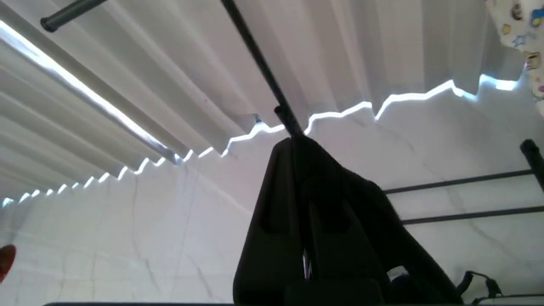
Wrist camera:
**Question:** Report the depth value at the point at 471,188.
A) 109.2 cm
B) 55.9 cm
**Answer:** A)

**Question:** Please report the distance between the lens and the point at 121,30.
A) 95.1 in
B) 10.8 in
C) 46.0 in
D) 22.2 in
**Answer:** C)

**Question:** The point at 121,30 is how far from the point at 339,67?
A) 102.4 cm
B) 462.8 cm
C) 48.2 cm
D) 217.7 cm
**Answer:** A)

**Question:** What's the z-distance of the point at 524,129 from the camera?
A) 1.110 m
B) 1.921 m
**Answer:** A)

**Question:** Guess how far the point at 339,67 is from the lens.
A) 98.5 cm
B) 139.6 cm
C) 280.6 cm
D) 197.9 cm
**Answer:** B)

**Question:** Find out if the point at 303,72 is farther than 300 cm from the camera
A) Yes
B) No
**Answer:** B)

